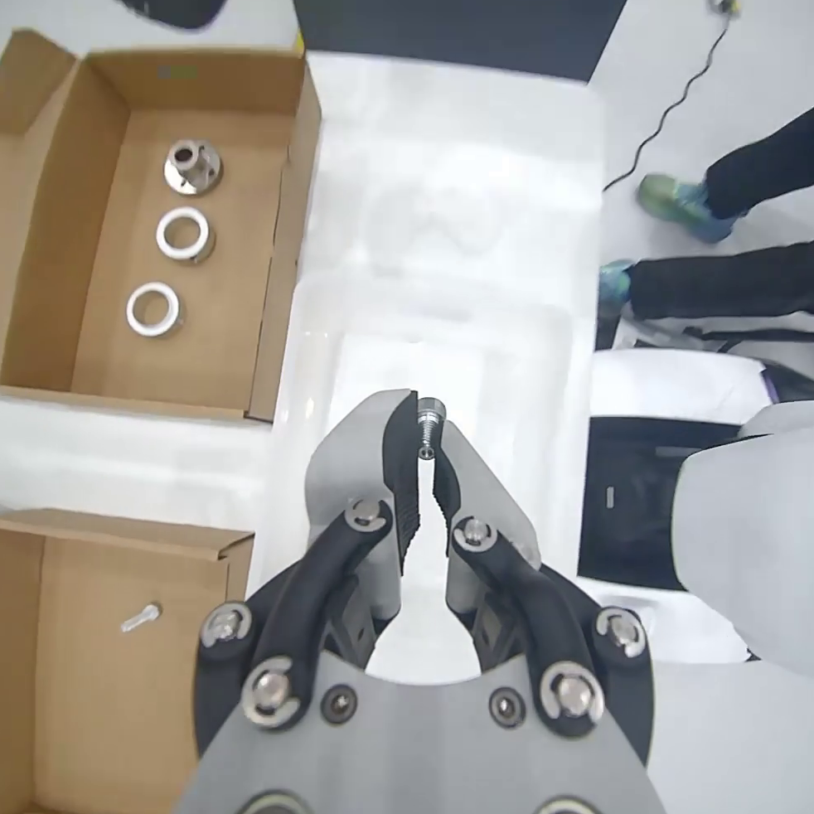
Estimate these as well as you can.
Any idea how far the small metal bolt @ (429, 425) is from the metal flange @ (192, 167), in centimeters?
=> 39.4 cm.
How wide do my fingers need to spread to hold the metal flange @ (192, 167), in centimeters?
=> 5.5 cm.
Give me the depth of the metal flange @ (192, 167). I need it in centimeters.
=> 35.6 cm.
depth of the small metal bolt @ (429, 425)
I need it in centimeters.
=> 13.4 cm.
